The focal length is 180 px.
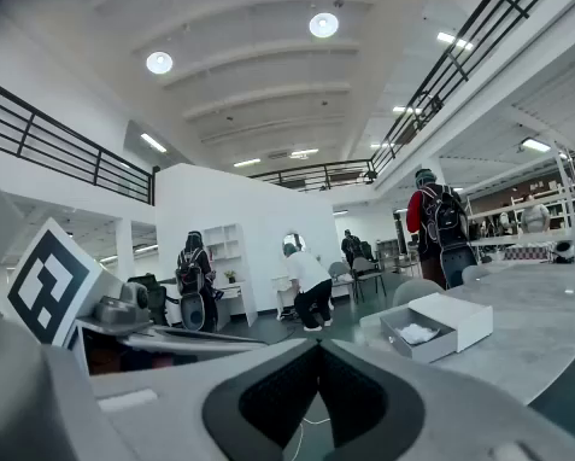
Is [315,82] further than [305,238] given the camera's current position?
Yes

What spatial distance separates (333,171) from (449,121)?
3588mm

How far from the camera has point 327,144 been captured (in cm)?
664.2

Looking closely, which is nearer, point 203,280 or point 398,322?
point 398,322

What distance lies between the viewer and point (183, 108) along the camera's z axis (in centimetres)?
472.6

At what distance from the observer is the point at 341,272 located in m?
3.187

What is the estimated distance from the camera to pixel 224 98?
15.719ft

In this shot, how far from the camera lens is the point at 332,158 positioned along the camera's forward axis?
6739 mm

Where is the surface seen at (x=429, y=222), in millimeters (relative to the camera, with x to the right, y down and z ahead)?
(1151, -92, 1216)

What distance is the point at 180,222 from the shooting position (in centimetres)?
373.4

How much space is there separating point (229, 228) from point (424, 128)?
160.63 inches

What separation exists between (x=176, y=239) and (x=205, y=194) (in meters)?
1.099

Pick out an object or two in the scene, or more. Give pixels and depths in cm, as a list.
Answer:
- box (436, 327): 36.1 cm

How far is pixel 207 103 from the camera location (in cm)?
480.8

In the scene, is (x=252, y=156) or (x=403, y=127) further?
(x=252, y=156)

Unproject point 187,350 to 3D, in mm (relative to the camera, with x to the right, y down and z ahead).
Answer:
(-66, 72, 96)

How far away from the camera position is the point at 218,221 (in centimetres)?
371.2

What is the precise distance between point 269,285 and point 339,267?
140.0 centimetres
